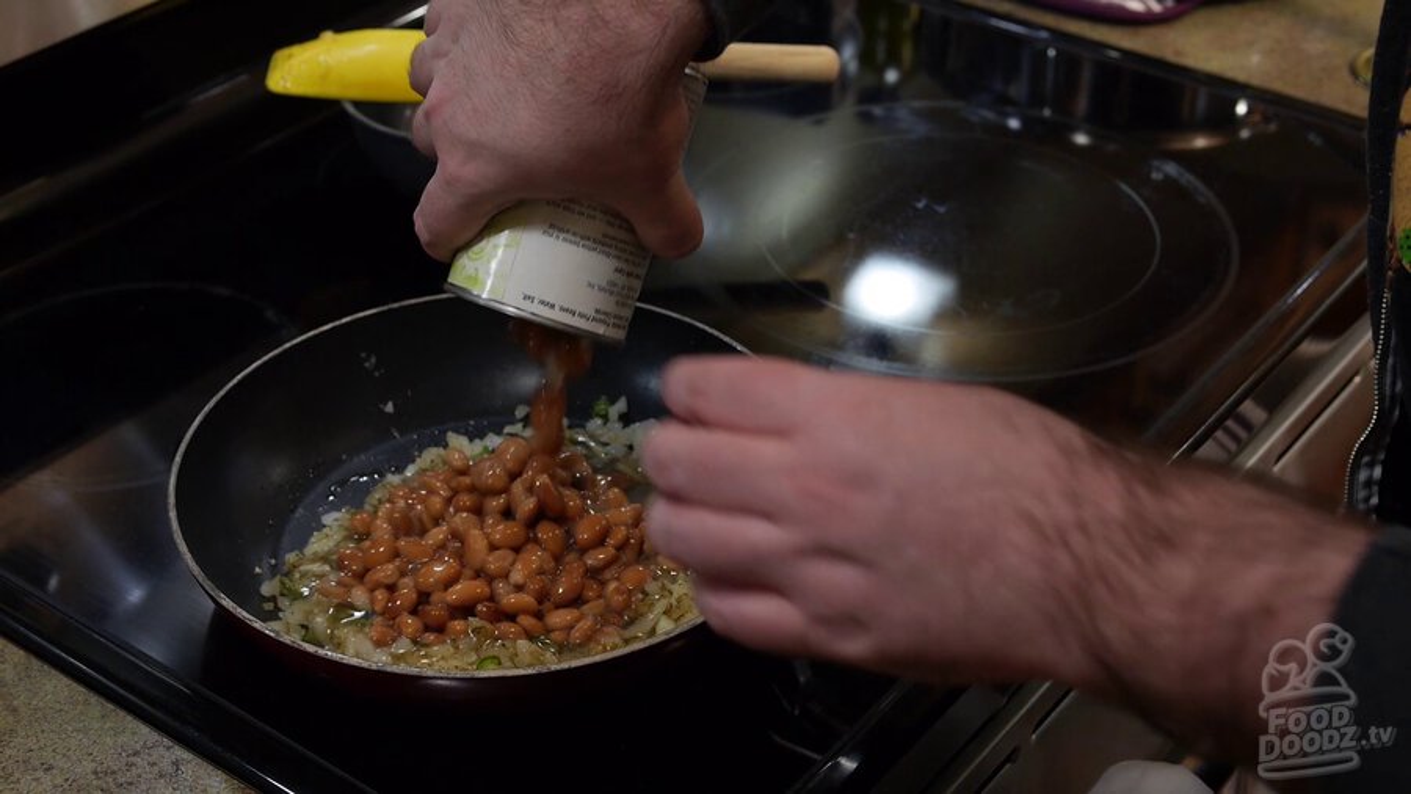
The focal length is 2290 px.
Q1. How do the frying pan near (375, 432) and the metal can compare, which is closer to the camera?
A1. The metal can.

Q2. Need to know how long the metal can is before moving on. Report lengths in centimeters.
A2. 11.4 centimeters.

Q3. the metal can broader than 10 centimeters
(Y/N)
A3. N.

